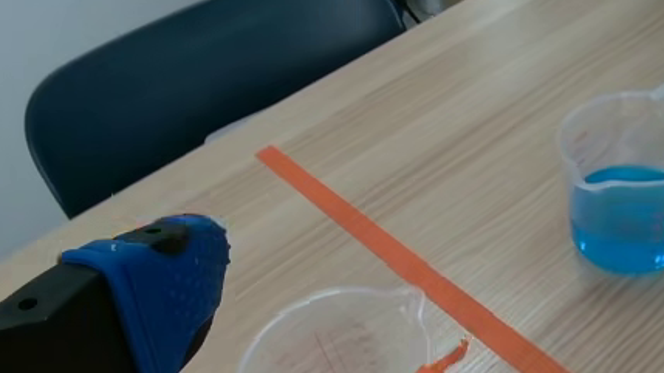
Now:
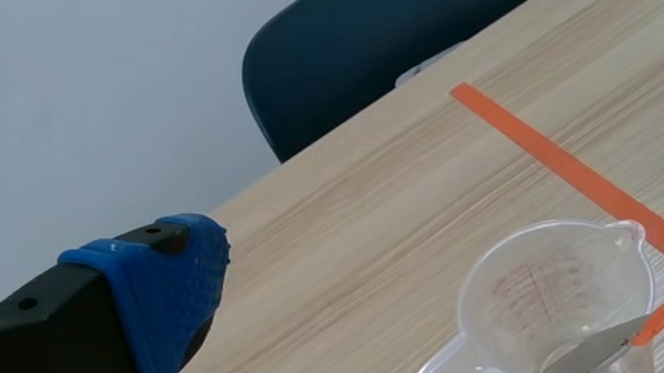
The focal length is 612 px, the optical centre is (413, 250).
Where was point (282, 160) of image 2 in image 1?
[70, 216]
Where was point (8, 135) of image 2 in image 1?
out of view
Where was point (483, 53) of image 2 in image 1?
[292, 117]
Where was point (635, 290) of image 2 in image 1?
[419, 358]
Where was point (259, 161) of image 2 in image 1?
[52, 217]
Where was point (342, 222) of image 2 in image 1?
hidden
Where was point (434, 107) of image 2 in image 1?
[238, 169]
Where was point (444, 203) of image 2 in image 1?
[243, 268]
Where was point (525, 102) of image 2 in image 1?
[330, 168]
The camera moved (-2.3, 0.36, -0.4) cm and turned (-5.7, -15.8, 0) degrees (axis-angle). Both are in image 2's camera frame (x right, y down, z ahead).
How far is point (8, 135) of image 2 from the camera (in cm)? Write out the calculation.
Same point in image 1: out of view, so can't triangulate
Estimated depth ≈ 86.0 cm
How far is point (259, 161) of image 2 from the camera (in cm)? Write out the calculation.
Same point in image 1: (52, 217)
Lens distortion: small
Corrected for the turn = (52, 217) rotated by (5.7, 15.8, 0) degrees = (250, 162)
Disparity in x = 250 - 259 = -9 px, too small to triangulate
Estimated depth ≈ 127.1 cm
